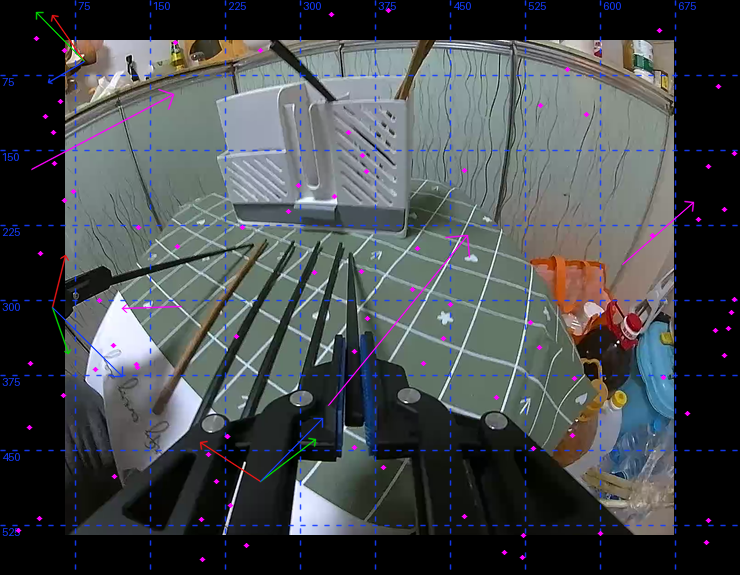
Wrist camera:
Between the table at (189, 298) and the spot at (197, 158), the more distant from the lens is the spot at (197, 158).
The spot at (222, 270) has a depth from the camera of 11.9 inches.
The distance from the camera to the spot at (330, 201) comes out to 12.7 inches.
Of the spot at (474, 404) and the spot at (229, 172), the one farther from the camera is the spot at (229, 172).
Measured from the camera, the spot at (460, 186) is 27.7 inches away.
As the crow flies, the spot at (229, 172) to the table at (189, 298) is 6.6 inches.
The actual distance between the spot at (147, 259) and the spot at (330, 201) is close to 11.5 inches.
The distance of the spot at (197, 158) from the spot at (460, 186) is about 33.4 inches.
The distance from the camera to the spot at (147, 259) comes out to 12.8 inches.
